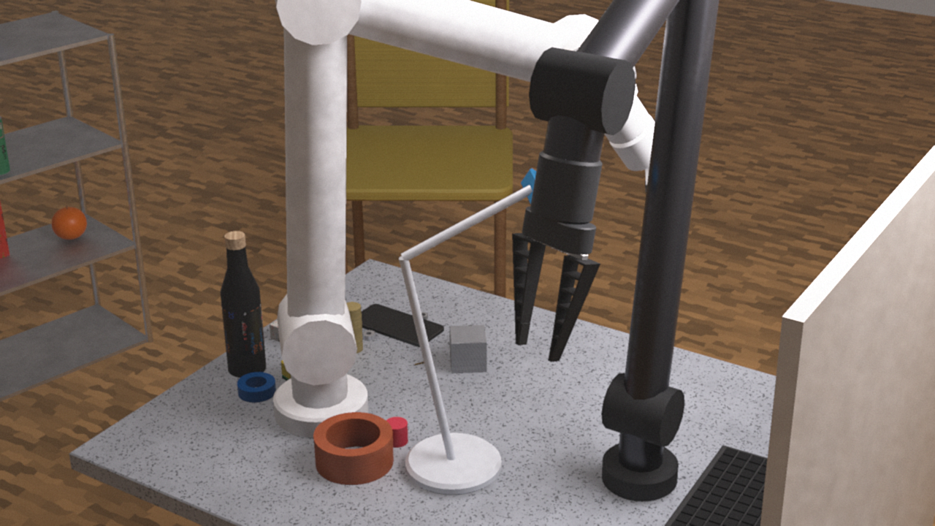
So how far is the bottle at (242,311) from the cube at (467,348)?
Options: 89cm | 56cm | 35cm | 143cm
35cm
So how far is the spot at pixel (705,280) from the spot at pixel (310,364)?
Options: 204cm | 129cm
204cm
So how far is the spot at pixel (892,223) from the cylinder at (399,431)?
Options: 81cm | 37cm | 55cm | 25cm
81cm
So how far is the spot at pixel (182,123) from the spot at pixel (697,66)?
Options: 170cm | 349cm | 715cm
349cm
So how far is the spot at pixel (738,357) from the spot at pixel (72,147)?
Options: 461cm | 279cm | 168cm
168cm
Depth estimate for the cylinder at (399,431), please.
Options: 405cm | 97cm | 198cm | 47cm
198cm
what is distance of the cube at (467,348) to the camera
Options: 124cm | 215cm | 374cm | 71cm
215cm
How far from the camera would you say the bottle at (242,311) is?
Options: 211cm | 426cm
211cm
